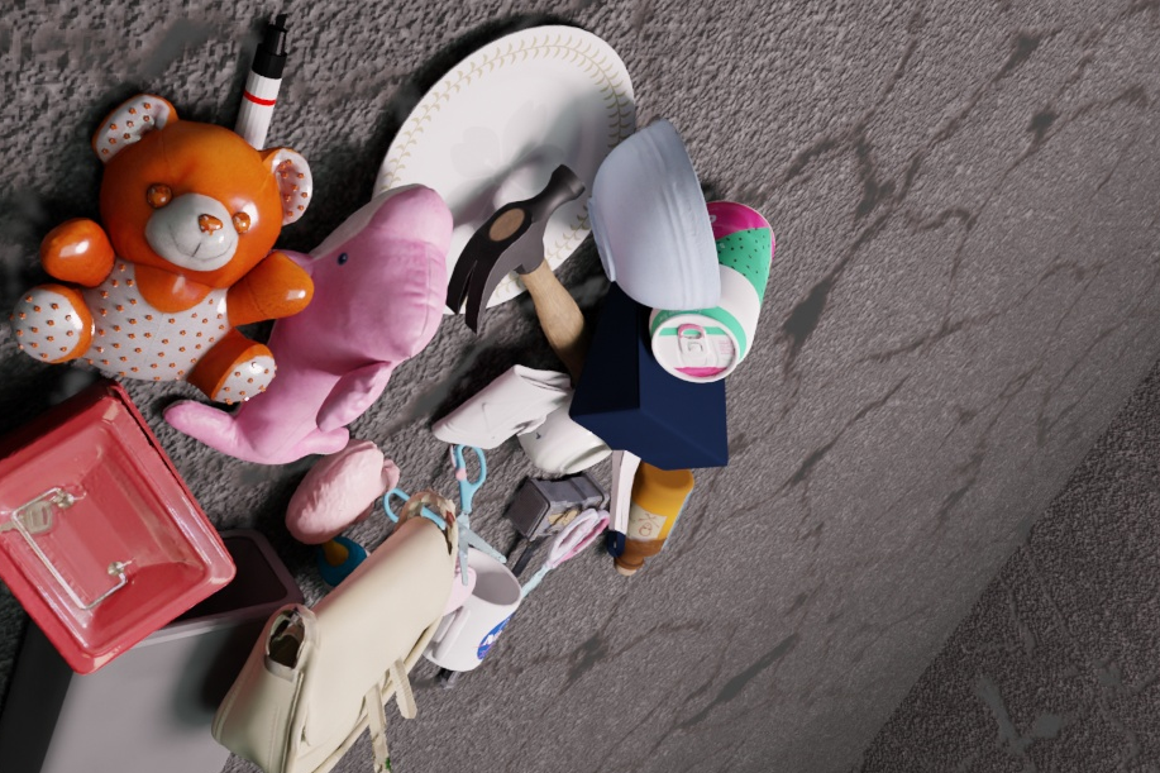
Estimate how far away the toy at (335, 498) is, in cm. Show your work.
Edge pixels: (292, 536), (379, 448)
Physical size ≈ 10.5 cm
Size in pixels = √((379 − 292)² + (536 − 448)²) = 124 px
Focal length ≈ 1160 px
Depth = focal length × physical size ÷ size in pixels = 1160 × 10.5 ÷ 124 = 98.2 cm
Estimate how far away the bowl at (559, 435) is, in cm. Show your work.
Edge pixels: (536, 469), (590, 431)
Physical size ≈ 6.3 cm
Size in pixels = √((590 − 536)² + (469 − 431)²) = 66 px
Depth = focal length × physical size ÷ size in pixels = 1160 × 6.3 ÷ 66 = 110.7 cm
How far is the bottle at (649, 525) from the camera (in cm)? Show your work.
Edge pixels: (654, 466), (628, 575)
Physical size ≈ 13.0 cm
Size in pixels = √((654 − 628)² + (575 − 466)²) = 112 px
Depth = focal length × physical size ÷ size in pixels = 1160 × 13.0 ÷ 112 = 134.6 cm
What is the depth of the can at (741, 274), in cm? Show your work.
Edge pixels: (757, 211), (671, 376)
Physical size ≈ 16.3 cm
Size in pixels = √((757 − 671)² + (376 − 211)²) = 186 px
Depth = focal length × physical size ÷ size in pixels = 1160 × 16.3 ÷ 186 = 101.7 cm
